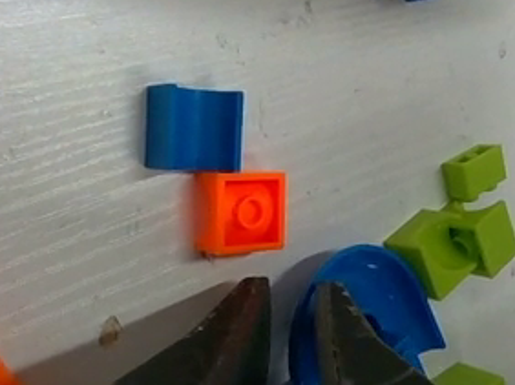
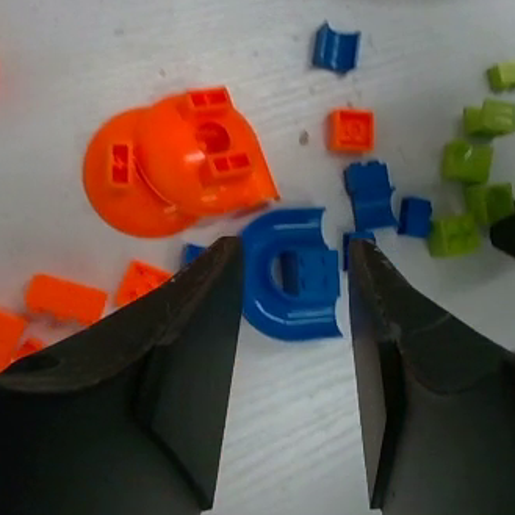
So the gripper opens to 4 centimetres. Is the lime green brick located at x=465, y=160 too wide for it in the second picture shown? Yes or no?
no
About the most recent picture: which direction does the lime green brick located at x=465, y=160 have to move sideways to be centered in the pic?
left
